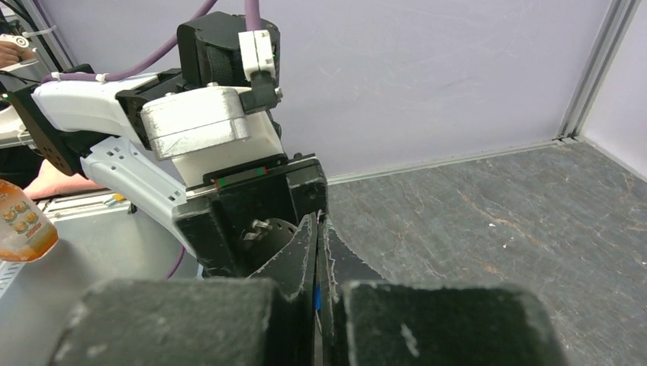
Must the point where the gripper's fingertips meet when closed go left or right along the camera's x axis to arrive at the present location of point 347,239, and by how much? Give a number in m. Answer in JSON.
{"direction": "right", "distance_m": 0.047}

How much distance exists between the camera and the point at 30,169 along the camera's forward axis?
105.3cm

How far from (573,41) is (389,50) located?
376mm

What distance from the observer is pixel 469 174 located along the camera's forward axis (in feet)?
2.212

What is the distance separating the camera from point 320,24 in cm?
58.2

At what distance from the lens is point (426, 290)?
3.4 cm

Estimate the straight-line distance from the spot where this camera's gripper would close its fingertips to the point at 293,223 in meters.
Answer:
0.066

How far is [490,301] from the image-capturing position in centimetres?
3.3

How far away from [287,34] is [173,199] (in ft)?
1.162

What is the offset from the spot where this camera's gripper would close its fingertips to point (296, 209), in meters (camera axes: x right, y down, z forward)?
(-0.013, -0.002, 0.039)

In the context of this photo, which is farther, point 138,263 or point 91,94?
point 138,263

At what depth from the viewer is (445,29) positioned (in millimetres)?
612

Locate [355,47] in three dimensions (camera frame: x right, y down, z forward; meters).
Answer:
(0.062, -0.255, 0.614)

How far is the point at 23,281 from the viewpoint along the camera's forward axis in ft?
1.883

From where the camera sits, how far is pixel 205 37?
20.2 centimetres

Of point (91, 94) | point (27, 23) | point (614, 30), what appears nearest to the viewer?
point (91, 94)

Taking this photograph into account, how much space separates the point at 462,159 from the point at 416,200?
0.171 m

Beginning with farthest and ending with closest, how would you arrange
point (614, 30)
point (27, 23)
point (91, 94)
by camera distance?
point (614, 30) > point (27, 23) > point (91, 94)

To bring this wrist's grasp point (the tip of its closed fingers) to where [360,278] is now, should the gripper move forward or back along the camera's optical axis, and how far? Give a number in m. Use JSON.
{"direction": "back", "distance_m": 0.072}

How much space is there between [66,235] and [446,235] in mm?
731

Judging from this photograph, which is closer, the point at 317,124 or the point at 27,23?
the point at 27,23

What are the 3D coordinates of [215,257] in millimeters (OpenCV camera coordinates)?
(-61, 42, 188)

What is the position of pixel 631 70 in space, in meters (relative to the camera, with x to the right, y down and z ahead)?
(0.596, -0.219, 0.631)

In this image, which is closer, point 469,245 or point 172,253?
point 469,245

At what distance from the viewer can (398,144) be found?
0.764 metres

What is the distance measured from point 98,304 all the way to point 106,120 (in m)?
0.355

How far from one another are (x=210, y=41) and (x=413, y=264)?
0.443 m
